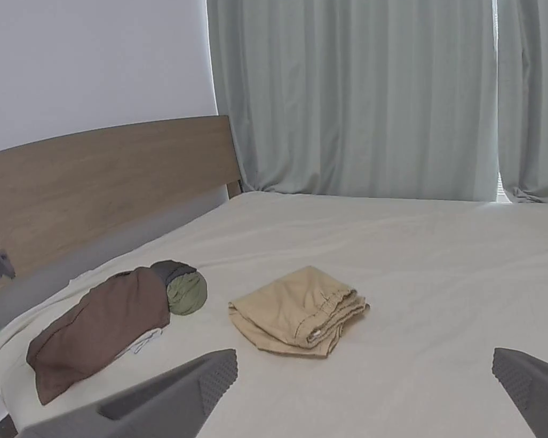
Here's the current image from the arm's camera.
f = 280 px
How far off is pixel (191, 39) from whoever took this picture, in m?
~1.438 m

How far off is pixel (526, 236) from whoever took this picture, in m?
~0.656 m

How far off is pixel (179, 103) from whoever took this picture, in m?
~1.434 m

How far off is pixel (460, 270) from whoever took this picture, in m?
~0.596 m

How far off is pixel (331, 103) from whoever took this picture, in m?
~1.329 m

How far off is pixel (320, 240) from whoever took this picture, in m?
~0.946 m

